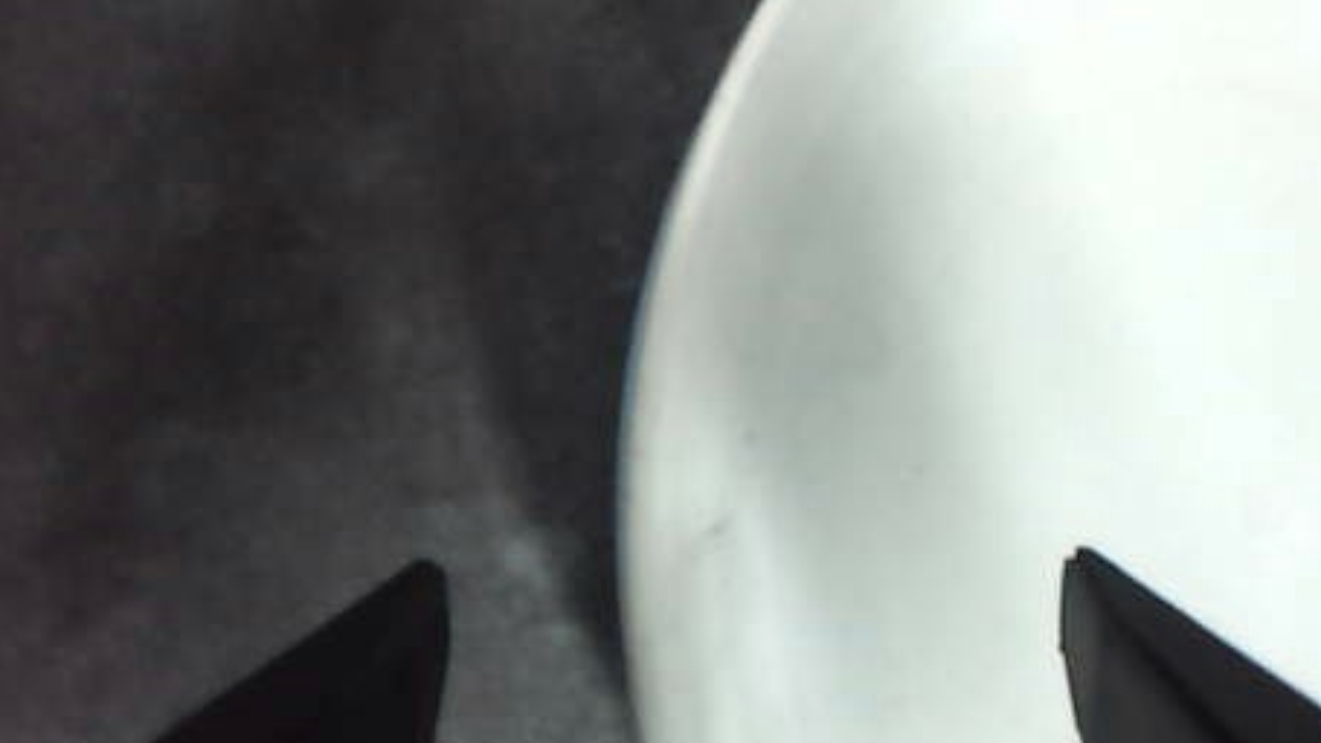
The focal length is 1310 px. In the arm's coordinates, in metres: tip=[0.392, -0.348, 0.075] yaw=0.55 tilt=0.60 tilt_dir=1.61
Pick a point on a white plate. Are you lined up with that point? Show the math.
White plate: pixel (1174, 195)
Where the gripper would land if lowered straight down: (699, 578)
Gap right in the image ~ 0.075 m
Gap up in the image ~ 0.051 m
Image right, in the arm's axes = (cos(yaw), sin(yaw)) = (cos(0.55), sin(0.55)) = (0.853, 0.523)
Image up, in the arm's axes = (-sin(yaw), cos(yaw)) = (-0.523, 0.853)
Move = gap right * image right + gap up * image up = 0.075 * (0.853, 0.523) + 0.051 * (-0.523, 0.853) = (0.037, 0.083) m
Target = tip + move = (0.392, -0.348) + (0.037, 0.083) = (0.429, -0.265) m
Distance to move = sqrt(0.037**2 + 0.083**2) = 0.091 m
Lined up (within 0.02 m)? 0.091 >= 0.02, so no
